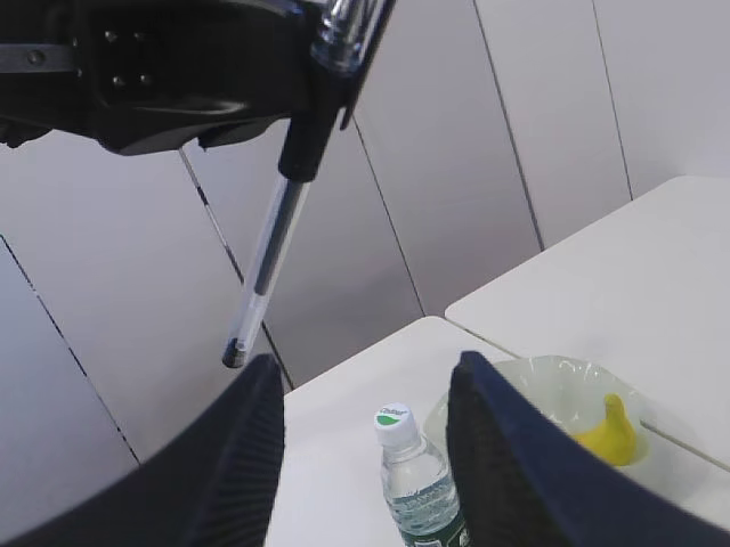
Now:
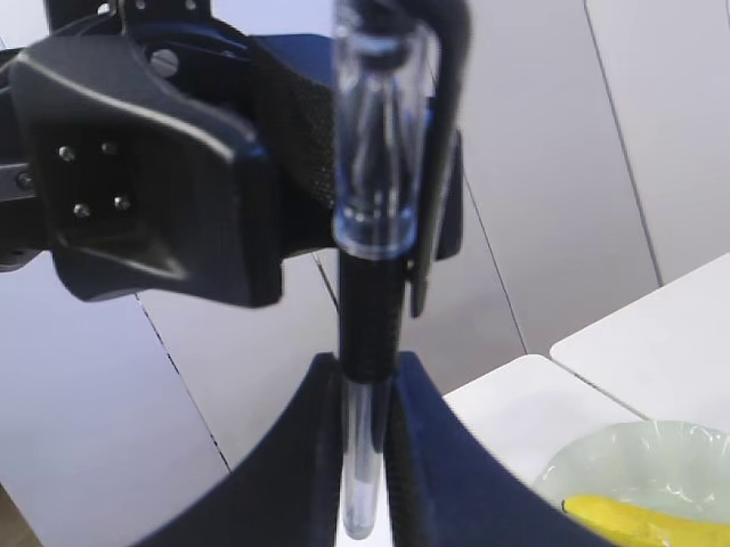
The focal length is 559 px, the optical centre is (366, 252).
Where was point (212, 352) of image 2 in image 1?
[114, 339]
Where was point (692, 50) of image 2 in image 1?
[565, 40]
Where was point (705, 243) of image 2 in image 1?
[580, 216]
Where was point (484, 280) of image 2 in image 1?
[387, 257]
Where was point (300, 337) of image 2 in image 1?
[208, 320]
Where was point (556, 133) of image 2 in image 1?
[449, 117]
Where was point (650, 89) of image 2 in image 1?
[531, 76]
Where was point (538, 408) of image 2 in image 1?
[435, 362]
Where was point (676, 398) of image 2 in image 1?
[551, 342]
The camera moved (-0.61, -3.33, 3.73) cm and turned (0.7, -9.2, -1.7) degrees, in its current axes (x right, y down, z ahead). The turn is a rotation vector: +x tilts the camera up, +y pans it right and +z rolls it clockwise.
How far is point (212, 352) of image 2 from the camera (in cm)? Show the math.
Match in image 1: (114, 339)
Lens distortion: small
Without the rotation = (114, 339) rotated by (-0.7, 9.2, 1.7) degrees = (213, 335)
Disparity in y = 335 - 352 = -17 px
Pixels from centre = 335 - 252 = 83 px
Depth = (focal length * move down - pixels from centre * move ahead) / disparity = (559 * (-3.33) - 83 * 3.73) / (-17) = (-1861.47 - 309.59) / (-17) = -2171.06 / (-17) = 127.7 cm
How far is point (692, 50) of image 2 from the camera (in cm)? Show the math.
Match in image 1: (565, 40)
Lens distortion: small
Without the rotation = (565, 40) rotated by (-0.7, 9.2, 1.7) degrees = (679, 40)
Disparity in x = 679 - 692 = -13 px
Pixels from centre = 679 - 366 = 313 px
Depth = (focal length * move right - pixels from centre * move ahead) / disparity = (559 * (-0.61) - 313 * 3.73) / (-13) = (-340.99 - 1167.49) / (-13) = -1508.48 / (-13) = 116.0 cm
